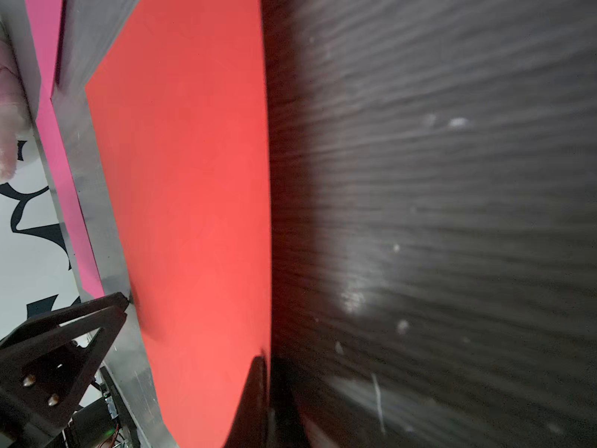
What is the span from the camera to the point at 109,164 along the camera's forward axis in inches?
6.66

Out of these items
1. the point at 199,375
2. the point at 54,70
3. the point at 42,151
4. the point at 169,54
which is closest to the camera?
the point at 169,54

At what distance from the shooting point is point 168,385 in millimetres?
199

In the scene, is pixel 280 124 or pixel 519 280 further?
pixel 280 124

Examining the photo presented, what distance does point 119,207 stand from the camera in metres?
0.178

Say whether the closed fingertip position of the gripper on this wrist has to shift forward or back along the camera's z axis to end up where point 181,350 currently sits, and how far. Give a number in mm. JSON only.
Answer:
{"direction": "forward", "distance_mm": 64}

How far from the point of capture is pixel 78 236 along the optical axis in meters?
0.367

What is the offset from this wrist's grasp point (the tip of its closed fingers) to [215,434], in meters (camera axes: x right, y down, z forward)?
(-0.043, 0.071, 0.056)

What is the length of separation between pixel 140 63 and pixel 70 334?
0.628 feet

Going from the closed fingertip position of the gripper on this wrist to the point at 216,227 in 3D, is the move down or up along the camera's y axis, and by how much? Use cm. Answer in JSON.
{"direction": "up", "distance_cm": 5.0}

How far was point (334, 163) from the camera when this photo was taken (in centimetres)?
6.3

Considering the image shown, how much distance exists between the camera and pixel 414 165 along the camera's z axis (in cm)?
5.2

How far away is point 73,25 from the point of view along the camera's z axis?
153 millimetres

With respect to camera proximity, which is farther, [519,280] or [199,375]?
[199,375]

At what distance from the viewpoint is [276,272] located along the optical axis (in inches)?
3.37

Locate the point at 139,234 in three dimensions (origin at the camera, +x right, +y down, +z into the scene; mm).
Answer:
(-108, 6, 160)

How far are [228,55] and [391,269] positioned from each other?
2.70 inches

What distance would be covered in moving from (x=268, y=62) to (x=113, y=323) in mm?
235

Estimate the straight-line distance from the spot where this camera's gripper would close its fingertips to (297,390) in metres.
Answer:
0.011

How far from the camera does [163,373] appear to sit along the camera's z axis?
0.657 feet

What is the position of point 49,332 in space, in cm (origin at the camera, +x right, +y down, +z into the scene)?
(-18.1, 7.3, 16.3)

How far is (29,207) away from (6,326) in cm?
26.0

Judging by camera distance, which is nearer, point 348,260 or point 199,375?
point 348,260

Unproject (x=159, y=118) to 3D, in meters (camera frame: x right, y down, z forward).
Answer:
(-0.060, -0.042, 0.103)

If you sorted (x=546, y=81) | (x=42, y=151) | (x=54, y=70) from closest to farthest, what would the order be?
(x=546, y=81) < (x=54, y=70) < (x=42, y=151)

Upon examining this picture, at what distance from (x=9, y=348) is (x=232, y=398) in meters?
0.159

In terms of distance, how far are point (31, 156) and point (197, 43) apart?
0.719m
